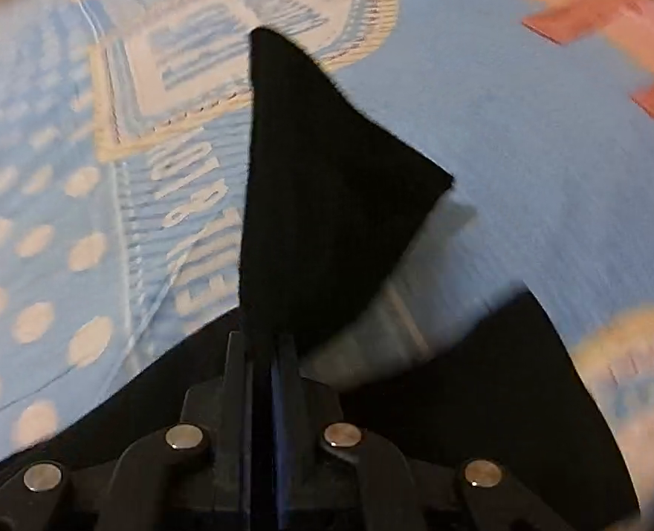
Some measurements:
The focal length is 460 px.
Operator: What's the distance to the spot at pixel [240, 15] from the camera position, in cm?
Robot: Approx. 39.8 centimeters
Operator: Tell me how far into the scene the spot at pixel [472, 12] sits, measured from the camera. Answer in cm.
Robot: Approx. 31.7 centimeters
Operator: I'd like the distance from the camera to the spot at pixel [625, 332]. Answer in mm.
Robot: Approx. 170 millimeters
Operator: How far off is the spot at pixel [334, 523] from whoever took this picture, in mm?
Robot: Approx. 70 millimeters
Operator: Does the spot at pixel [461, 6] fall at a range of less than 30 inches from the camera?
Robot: Yes
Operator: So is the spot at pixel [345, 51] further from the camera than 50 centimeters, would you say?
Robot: No
